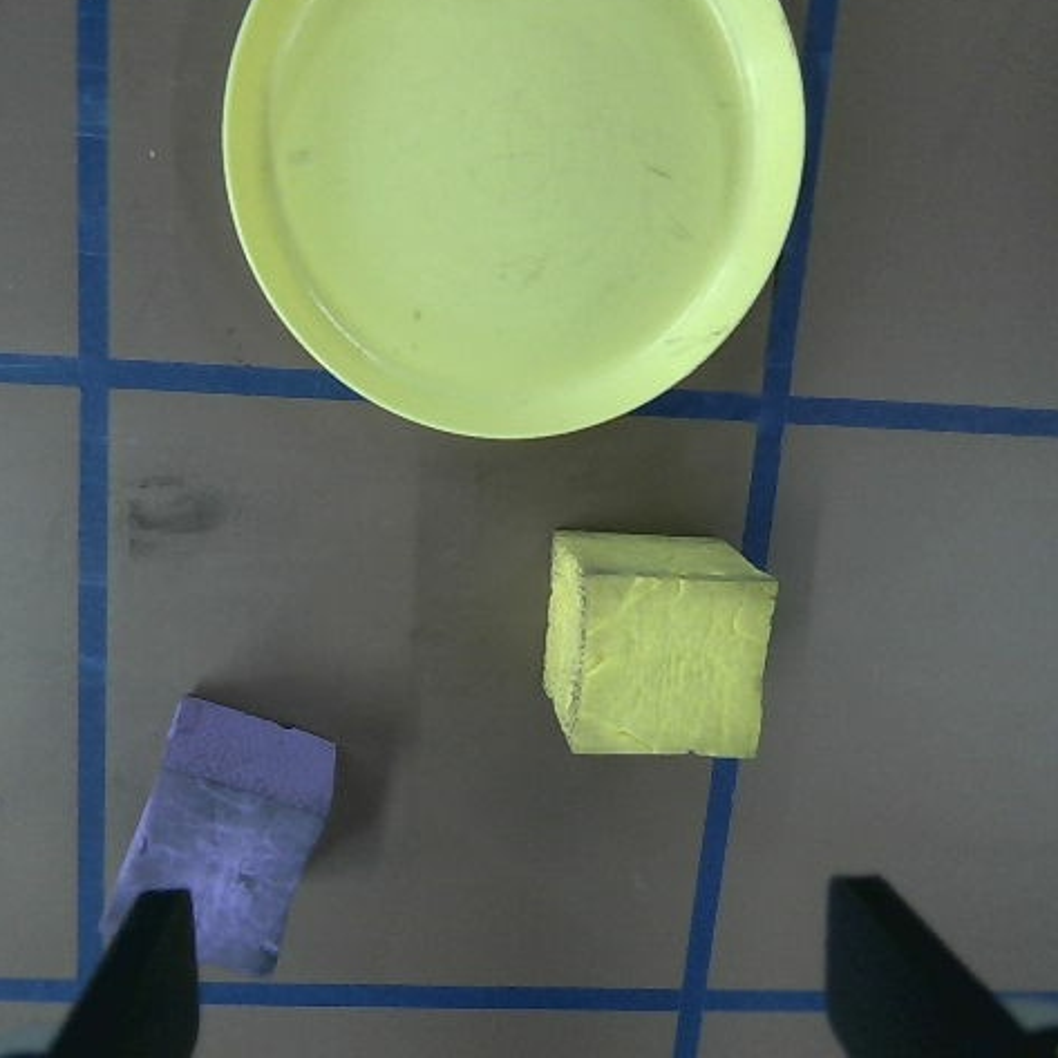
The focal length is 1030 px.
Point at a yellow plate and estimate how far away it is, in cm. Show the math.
Position in the image: (515, 195)
Edge pixels: (231, 212), (792, 212)
Size in the image = 792 - 231 = 561 px
True size ≈ 18.1 cm
Distance = focal length · true size / size in the image = 1030 · 18.1 / 561 = 33.2 cm
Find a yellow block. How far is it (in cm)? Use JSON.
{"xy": [660, 645], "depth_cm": 32.4}
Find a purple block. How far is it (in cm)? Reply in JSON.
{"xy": [227, 835], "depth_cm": 32.8}
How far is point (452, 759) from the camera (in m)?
0.390
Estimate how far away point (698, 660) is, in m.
0.325
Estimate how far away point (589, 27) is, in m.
0.337
